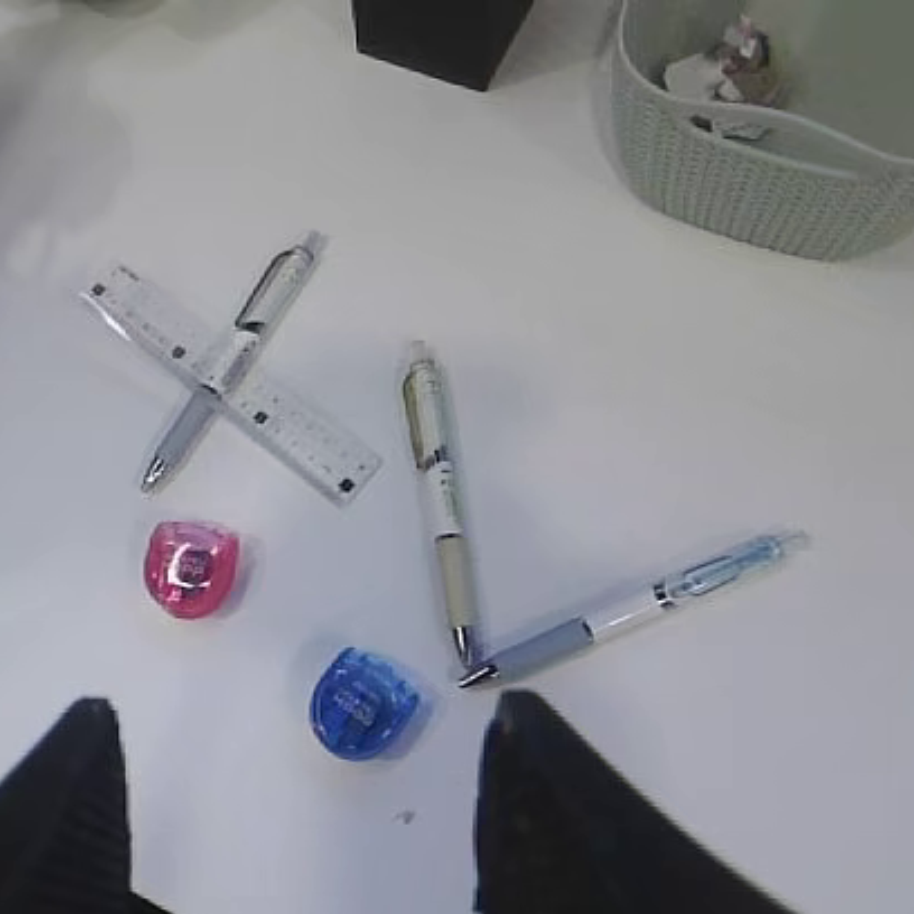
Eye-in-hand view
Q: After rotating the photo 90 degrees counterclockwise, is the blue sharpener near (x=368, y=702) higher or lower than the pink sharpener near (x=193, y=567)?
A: Higher.
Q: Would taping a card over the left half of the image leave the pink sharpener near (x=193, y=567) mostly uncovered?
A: No.
